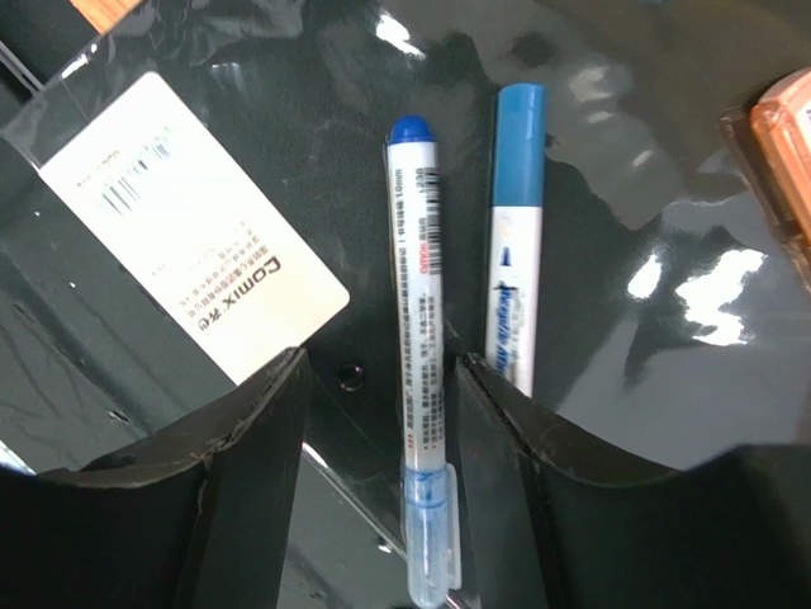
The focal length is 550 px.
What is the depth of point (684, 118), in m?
0.148
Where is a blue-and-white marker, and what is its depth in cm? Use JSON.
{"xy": [521, 100], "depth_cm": 13.9}
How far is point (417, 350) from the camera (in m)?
0.147
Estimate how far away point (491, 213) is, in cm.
15.1
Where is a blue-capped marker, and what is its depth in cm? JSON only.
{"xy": [434, 574], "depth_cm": 16.8}
